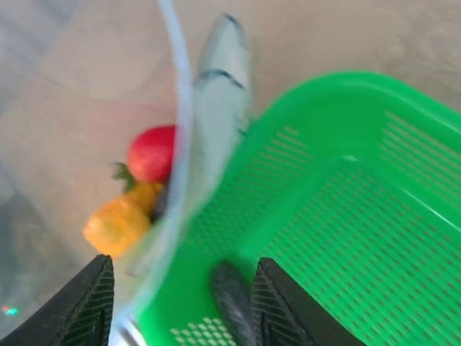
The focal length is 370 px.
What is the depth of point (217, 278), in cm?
33.4
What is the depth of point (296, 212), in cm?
34.7
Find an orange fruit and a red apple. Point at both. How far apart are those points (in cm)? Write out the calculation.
Orange fruit: at (113, 222), depth ≈ 29.9 cm
Red apple: at (152, 152), depth ≈ 32.8 cm
Offset across the image ≈ 6.5 cm
Depth offset = 32.8 - 29.9 = 2.9 cm
Straight-line distance = √(offset across the image² + depth offset²) = √(6.5² + 2.9²) = 7.1 cm
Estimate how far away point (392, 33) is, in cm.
36.3
